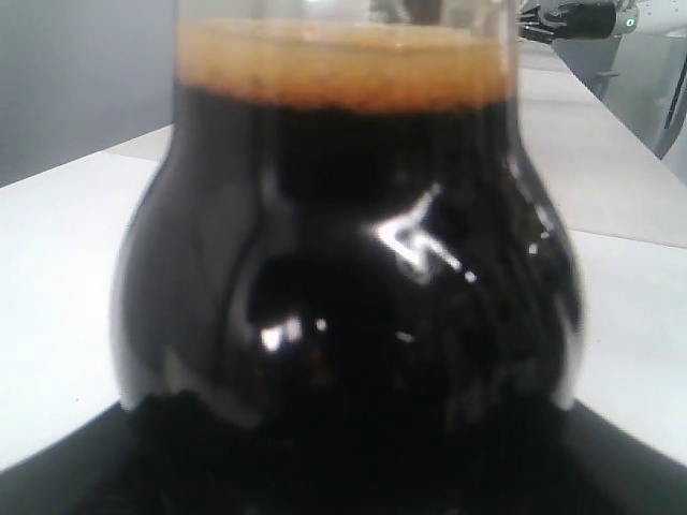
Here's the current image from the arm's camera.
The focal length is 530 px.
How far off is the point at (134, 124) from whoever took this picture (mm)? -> The point at (134, 124) sits about 1237 mm away.
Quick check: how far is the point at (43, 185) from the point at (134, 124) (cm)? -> About 76.9 cm, straight-line.
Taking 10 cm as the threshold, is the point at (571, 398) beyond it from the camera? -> Yes
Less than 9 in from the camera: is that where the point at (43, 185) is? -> No
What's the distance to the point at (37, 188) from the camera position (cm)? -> About 51.4 cm.
